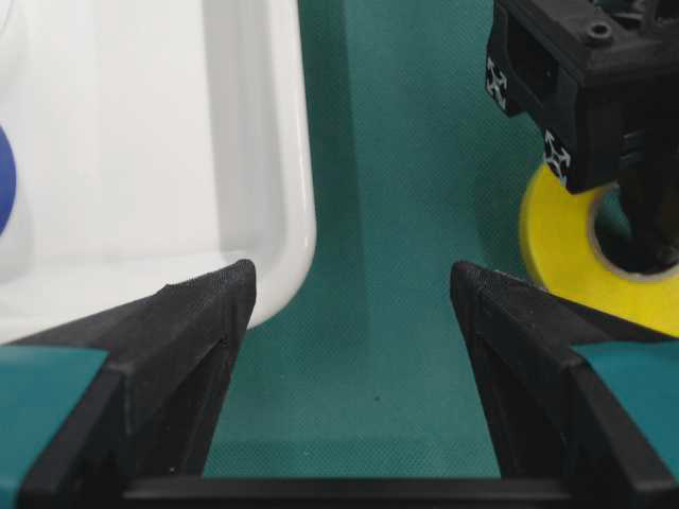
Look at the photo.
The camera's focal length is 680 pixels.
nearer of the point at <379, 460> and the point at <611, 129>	The point at <611, 129>
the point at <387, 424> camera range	24.2 cm
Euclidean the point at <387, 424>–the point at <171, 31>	16.7 cm
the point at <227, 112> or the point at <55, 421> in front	The point at <55, 421>
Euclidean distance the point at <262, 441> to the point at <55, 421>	16.3 cm
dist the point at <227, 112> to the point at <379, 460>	13.9 cm
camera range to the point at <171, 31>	25.5 cm
